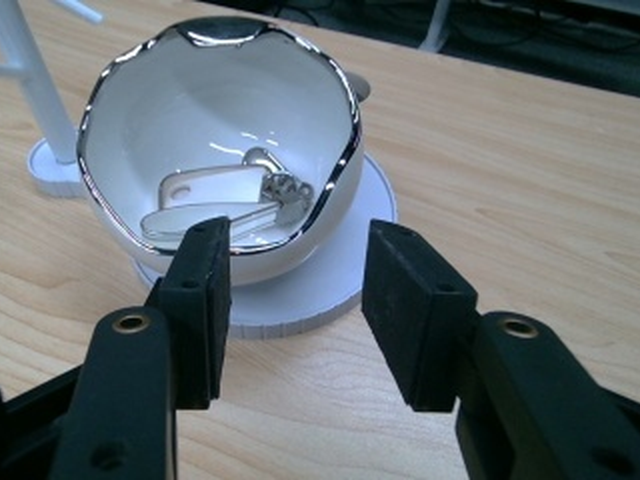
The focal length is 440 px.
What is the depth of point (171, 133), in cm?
25.5
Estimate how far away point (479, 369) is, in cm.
6.9
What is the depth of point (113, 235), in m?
0.20
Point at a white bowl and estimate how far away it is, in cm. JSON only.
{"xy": [225, 89], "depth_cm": 25.3}
